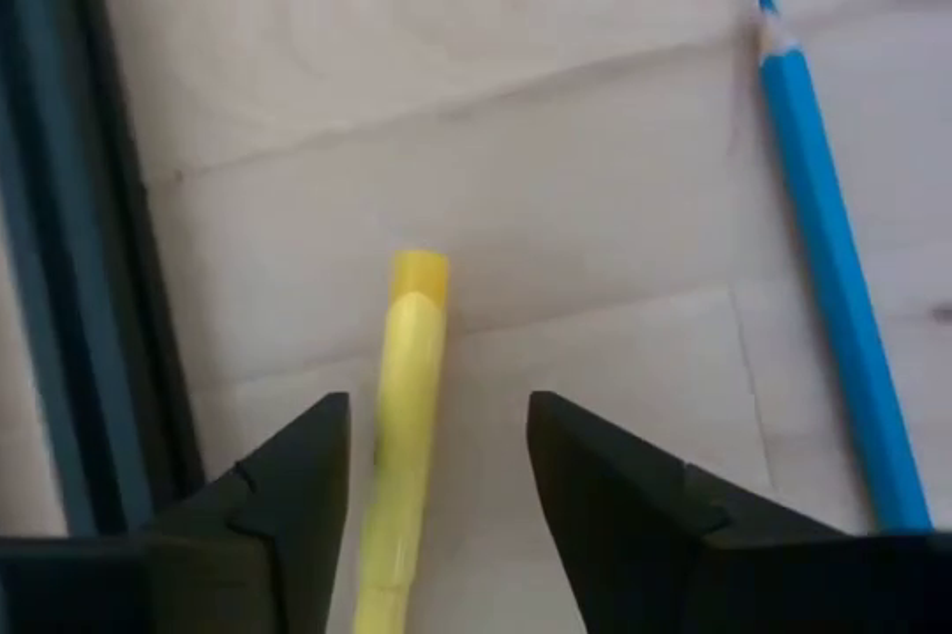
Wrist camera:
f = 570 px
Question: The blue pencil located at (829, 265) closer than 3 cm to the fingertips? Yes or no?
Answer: no

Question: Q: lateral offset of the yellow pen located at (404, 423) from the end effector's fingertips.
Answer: left 0.8 cm

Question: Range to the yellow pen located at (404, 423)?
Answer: 10.3 cm

